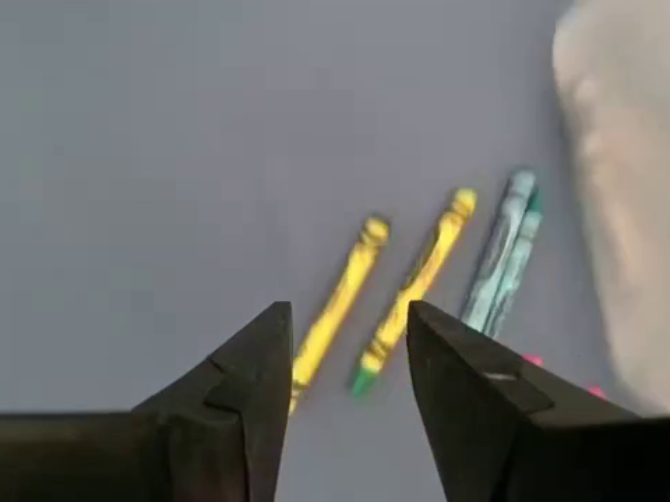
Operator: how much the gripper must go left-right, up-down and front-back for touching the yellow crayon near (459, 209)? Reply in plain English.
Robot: Looks like 4.7 centimetres to the right, 0.8 centimetres up and 7.3 centimetres forward.
